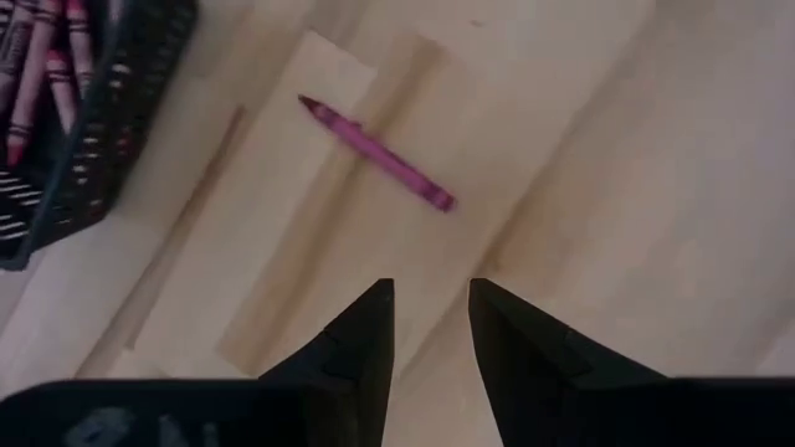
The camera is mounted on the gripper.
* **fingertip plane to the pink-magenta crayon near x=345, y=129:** 11 centimeters
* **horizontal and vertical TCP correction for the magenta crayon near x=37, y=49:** 20 centimeters to the left; 7 centimeters up
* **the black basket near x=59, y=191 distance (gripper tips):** 17 centimeters
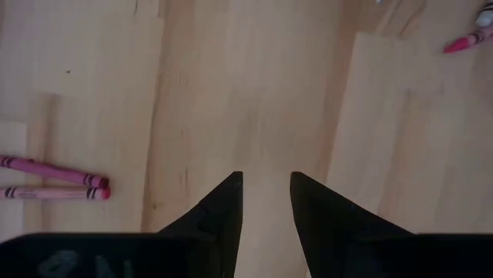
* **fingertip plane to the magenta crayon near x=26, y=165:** 7 centimeters
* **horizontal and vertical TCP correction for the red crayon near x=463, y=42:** 14 centimeters to the right; 6 centimeters up
